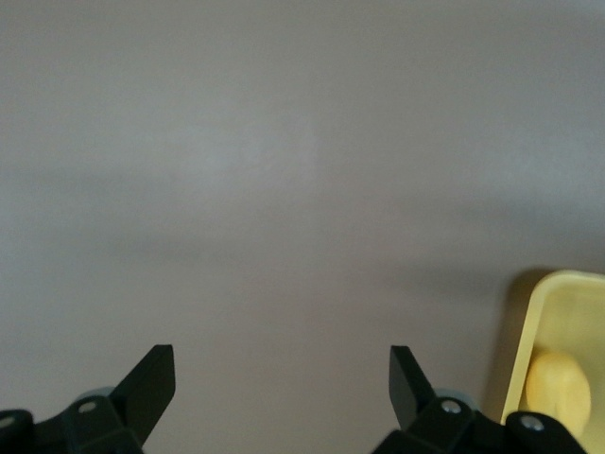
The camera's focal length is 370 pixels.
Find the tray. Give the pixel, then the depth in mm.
x=567, y=303, 416 mm
